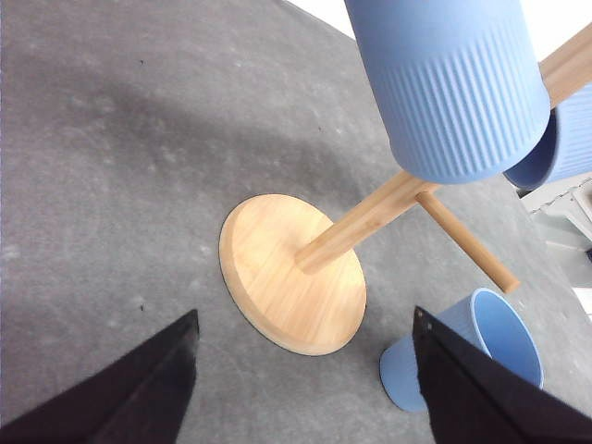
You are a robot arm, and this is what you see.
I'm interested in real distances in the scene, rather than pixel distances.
1. Tell me the distance between the point at (531,183) and the point at (462,88).
156 mm
2. camera to the point at (188,15) distance pls
492 mm
3. The point at (108,378) vs the point at (223,326), which is nearer the lens?
the point at (108,378)
